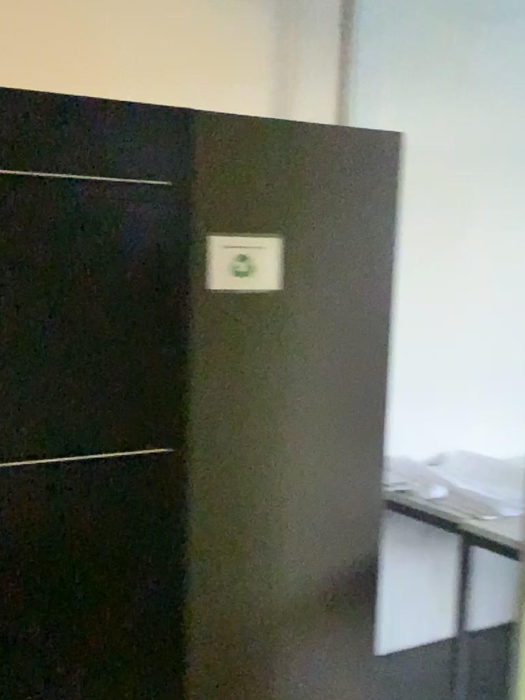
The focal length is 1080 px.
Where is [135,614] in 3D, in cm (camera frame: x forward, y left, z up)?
(284, 34, -70)

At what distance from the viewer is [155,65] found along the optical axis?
3333mm

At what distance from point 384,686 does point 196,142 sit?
227cm

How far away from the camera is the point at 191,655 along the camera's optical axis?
2.94 meters

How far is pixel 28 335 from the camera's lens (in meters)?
2.59

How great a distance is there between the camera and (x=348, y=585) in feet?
10.7

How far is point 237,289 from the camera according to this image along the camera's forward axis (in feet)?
9.48

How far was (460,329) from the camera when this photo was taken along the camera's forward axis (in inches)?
165

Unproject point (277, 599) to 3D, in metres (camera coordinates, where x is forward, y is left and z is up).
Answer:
(3.09, -0.04, -0.72)

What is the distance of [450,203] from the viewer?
13.4ft

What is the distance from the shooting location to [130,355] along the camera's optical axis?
2746 mm

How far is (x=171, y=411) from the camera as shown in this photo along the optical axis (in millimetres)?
2829

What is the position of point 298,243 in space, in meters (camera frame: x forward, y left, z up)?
(2.98, -0.10, 0.29)
